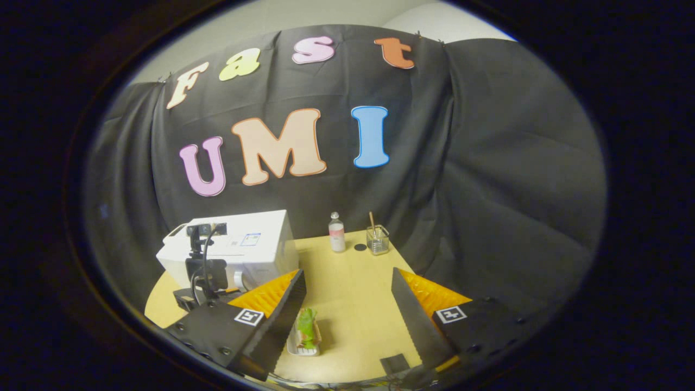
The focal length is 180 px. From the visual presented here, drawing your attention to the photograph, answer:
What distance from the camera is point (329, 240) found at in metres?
0.780

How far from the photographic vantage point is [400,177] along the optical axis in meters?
0.744

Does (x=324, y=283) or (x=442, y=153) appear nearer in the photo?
(x=324, y=283)

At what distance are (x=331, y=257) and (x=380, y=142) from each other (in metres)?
0.570

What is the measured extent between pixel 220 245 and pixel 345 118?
65.0 centimetres

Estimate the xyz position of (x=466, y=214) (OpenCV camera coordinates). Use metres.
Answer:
(0.559, 0.077, 0.677)

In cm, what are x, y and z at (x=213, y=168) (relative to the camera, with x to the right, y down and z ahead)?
(-60.1, -16.1, 58.8)

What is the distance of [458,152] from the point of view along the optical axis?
2.177ft

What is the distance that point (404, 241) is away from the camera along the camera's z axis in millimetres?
931

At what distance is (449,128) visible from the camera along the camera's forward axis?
0.680 meters

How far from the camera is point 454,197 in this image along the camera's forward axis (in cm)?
73.1

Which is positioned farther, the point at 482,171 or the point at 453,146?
the point at 453,146

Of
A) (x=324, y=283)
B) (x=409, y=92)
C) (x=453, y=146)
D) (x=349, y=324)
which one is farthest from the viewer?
(x=453, y=146)

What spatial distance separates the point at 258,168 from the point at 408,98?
0.730m

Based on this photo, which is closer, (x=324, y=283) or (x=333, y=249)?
(x=324, y=283)

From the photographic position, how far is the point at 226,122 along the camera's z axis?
52.2cm

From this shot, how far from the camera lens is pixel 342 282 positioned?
0.526 meters

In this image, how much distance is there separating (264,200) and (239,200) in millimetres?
129

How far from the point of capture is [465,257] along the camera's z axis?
2.300 ft

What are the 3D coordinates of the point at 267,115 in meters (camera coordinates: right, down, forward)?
(-0.314, -0.378, 0.549)

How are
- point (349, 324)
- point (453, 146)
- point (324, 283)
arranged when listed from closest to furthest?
point (349, 324) → point (324, 283) → point (453, 146)

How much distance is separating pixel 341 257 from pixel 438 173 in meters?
0.641

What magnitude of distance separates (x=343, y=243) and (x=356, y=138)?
0.483 metres
